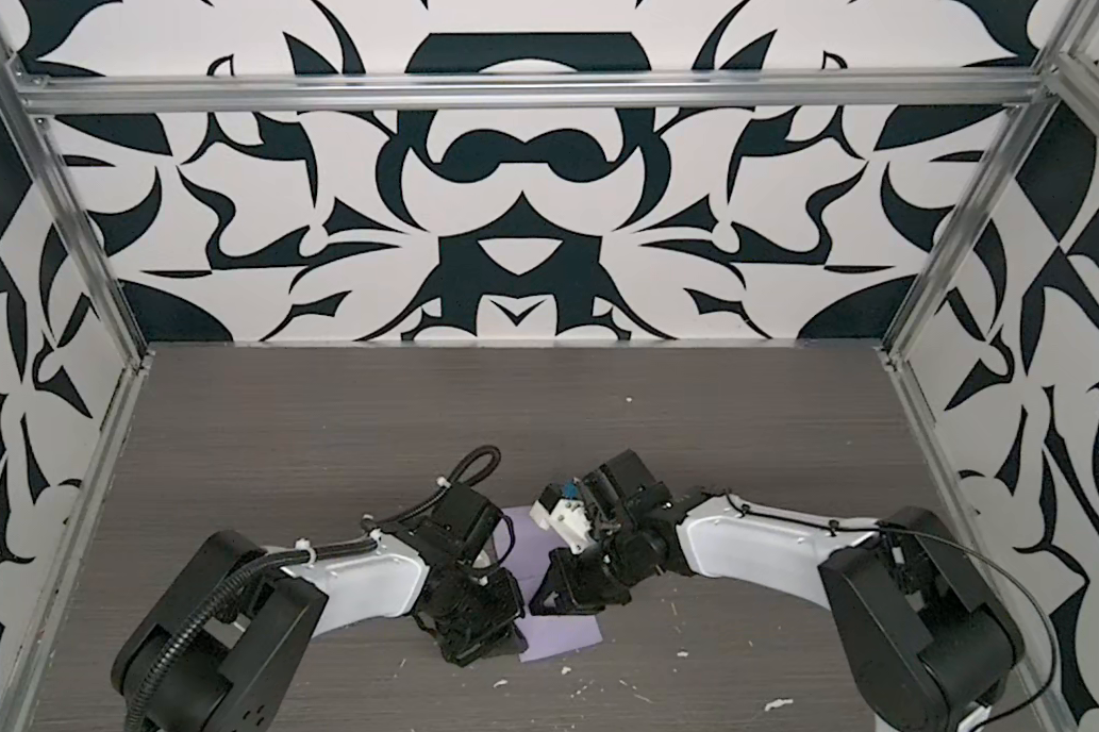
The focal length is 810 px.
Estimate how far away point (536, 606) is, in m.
0.92
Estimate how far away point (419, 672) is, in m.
0.91
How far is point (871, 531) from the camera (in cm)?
56.3
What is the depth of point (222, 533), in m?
0.55
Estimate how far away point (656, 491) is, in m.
0.81
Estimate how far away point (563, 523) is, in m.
0.91
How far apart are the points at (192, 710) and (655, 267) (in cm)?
92.1
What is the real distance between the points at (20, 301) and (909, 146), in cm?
114.3
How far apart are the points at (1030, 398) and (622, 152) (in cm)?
58.9
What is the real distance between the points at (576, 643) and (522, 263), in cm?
55.2
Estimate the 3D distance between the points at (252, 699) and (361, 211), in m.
0.77
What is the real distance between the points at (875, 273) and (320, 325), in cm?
83.9
